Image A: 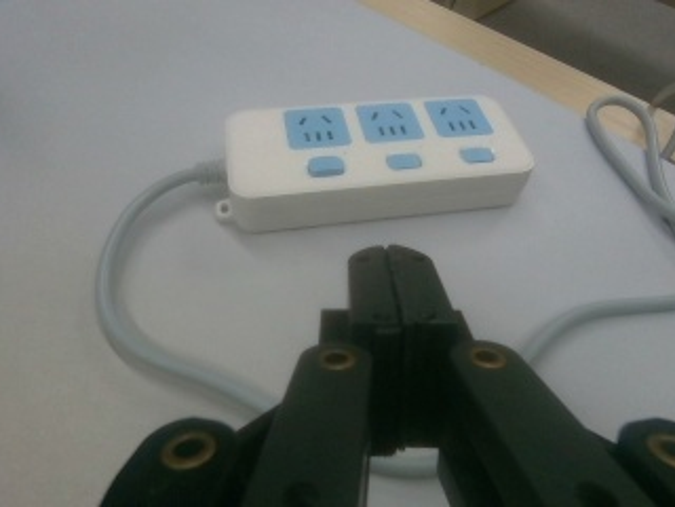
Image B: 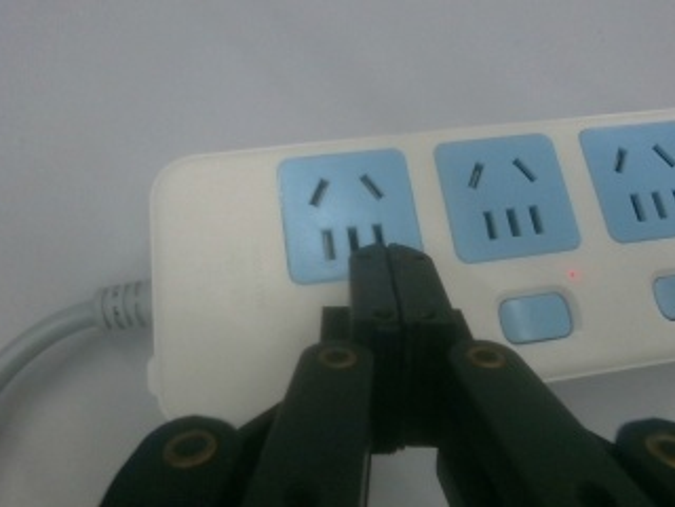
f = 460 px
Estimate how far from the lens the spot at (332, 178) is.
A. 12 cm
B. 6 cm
A.
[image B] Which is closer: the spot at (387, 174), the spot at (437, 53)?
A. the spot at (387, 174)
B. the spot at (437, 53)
A.
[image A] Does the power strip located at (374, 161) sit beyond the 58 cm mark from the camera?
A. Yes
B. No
B.
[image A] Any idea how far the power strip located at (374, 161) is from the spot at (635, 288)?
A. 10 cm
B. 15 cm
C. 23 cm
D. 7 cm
B.
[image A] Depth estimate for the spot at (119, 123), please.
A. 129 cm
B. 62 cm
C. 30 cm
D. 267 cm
C.
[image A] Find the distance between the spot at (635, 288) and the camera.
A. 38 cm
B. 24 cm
B.
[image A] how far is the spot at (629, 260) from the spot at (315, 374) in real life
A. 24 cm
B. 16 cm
A.
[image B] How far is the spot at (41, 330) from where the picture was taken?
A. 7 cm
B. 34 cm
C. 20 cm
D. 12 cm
D.
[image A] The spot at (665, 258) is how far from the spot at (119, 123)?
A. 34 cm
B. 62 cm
A.
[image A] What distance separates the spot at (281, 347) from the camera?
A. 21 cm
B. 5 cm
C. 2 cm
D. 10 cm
A.
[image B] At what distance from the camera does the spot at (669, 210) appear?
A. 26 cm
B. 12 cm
B.
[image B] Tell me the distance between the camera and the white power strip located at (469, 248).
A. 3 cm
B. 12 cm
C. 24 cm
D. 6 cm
B.
